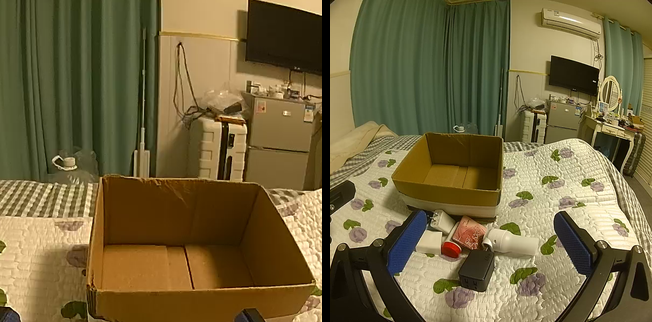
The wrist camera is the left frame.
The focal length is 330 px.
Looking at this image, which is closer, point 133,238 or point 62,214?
point 133,238

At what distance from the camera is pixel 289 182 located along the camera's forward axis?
1952 millimetres

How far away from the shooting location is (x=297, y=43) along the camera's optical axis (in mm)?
2016

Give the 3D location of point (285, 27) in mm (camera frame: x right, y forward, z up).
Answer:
(837, 1989, 921)

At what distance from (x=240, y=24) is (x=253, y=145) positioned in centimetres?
86.4

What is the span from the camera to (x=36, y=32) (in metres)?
2.079

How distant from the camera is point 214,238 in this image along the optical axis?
47.1 centimetres

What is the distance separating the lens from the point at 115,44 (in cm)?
218.2

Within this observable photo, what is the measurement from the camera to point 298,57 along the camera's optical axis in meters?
2.047

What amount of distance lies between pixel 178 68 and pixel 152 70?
0.564 feet

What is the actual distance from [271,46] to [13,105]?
5.654 feet

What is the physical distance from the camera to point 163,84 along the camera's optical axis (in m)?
2.198

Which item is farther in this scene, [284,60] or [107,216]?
[284,60]

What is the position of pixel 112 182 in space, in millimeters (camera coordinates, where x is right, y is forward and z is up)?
(-61, 411, -27)

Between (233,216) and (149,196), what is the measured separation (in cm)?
12.4

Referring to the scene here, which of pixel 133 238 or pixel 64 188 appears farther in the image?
pixel 64 188

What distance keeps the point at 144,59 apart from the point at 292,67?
1002 mm

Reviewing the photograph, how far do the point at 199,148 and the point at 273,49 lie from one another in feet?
2.883

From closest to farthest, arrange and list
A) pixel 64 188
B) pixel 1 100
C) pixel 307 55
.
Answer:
pixel 64 188 → pixel 1 100 → pixel 307 55

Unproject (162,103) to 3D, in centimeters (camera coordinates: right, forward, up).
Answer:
(1.7, 223.1, 39.0)

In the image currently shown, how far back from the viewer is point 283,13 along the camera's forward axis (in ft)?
6.444

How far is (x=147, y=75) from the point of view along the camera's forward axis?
2231mm

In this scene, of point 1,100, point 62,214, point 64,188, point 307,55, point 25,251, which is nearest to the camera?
point 25,251
